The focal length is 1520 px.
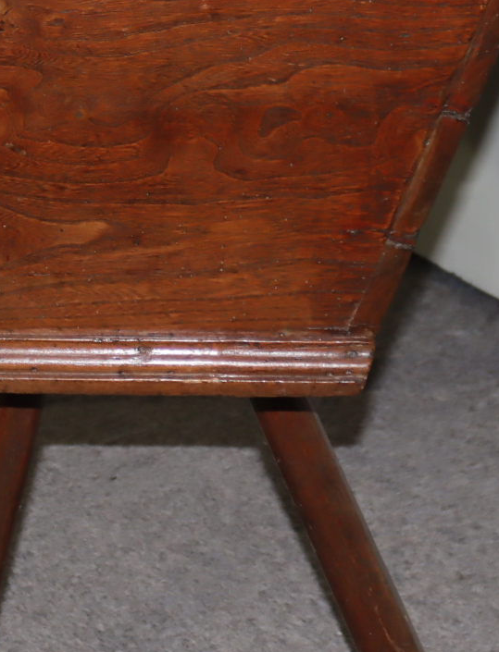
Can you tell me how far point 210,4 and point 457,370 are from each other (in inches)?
38.2

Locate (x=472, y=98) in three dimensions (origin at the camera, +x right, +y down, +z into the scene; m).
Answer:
(0.14, -0.14, 0.92)

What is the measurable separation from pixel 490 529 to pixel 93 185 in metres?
0.76

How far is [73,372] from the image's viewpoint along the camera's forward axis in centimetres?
101

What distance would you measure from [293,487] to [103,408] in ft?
1.82

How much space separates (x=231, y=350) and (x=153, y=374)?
0.18 feet

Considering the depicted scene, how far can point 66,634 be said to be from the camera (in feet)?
4.59

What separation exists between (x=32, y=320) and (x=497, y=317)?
972 millimetres

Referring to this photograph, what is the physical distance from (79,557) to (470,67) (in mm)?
751

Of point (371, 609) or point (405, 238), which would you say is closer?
point (405, 238)

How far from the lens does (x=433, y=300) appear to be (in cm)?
189

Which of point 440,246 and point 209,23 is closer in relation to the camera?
point 209,23

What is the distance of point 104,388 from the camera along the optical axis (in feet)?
3.33

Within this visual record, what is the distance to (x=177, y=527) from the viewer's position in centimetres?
153

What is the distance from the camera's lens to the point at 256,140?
3.05 feet

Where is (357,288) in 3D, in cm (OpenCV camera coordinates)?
(7, -3, 100)

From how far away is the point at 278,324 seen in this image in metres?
1.02

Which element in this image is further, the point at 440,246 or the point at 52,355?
the point at 440,246

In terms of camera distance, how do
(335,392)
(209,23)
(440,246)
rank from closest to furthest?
1. (209,23)
2. (335,392)
3. (440,246)

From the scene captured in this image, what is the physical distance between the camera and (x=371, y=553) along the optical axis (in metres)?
1.18

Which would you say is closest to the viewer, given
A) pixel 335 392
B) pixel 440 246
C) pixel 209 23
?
pixel 209 23

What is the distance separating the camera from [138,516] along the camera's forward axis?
5.05ft

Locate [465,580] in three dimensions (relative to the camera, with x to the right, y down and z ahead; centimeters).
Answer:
(21, 24, 150)
